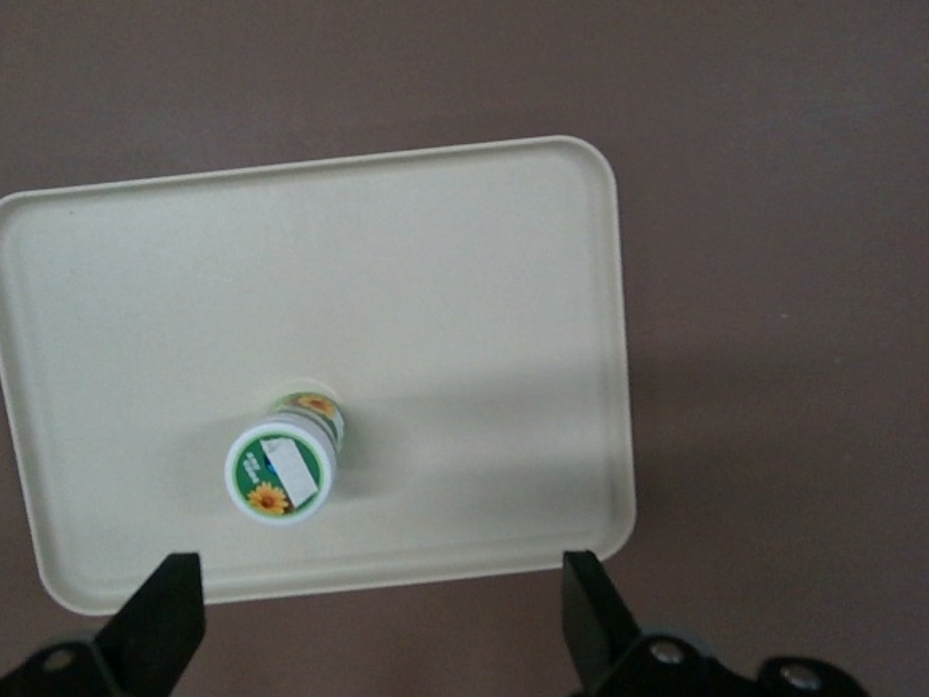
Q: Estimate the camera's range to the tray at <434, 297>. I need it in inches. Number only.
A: 15.0
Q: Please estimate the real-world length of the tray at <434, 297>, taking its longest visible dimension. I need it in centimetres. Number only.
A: 38.7
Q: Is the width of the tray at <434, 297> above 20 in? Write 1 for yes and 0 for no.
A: 0
